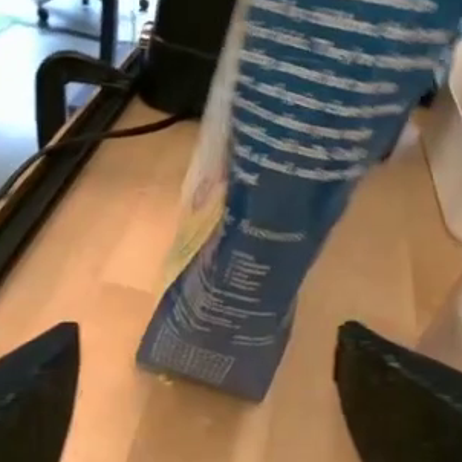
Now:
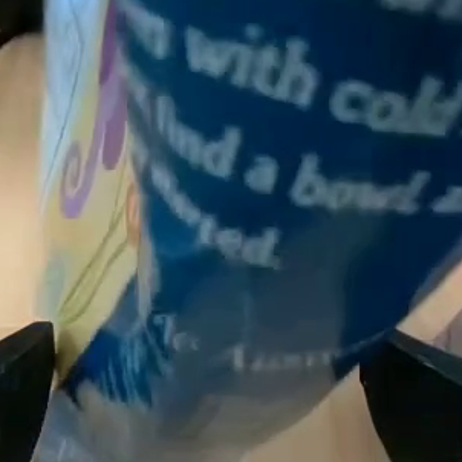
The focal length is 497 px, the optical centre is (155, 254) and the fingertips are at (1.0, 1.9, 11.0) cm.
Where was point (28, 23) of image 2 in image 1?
[189, 114]
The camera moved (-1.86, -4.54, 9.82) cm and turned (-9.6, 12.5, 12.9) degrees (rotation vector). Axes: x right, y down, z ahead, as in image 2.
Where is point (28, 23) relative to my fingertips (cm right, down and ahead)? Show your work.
Match in image 1: (189, 114)
Lens distortion: small
With the camera's turn undone = (189, 114) rotated by (9.6, -12.5, -12.9) degrees = (34, 24)
Parallax in x = 34 - 28 = 6 px, too small to triangulate
Depth by eye ≈ 30.1 cm
Right of the camera ≈ -7.8 cm
Down from the camera ≈ -14.1 cm
From the fingertips = (right, down, depth) - fingertips = (-7.8, -14.1, 30.1) - (1.0, 1.9, 11.0) = (-8.8, -16.0, 19.1) cm
Would the fingertips close on that exact spot? no
